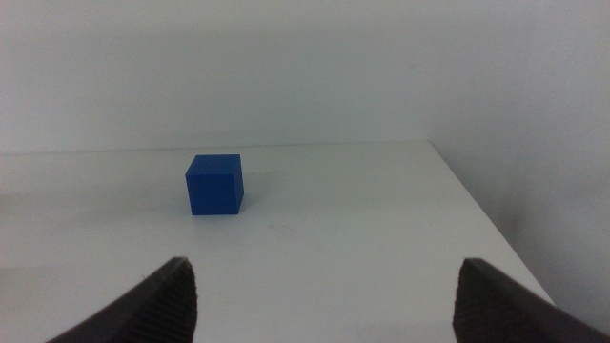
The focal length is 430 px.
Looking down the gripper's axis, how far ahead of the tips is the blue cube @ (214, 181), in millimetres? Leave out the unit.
324
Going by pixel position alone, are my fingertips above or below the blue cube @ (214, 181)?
below
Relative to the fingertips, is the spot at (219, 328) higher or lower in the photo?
lower
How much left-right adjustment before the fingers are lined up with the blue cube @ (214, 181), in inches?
4.0 left
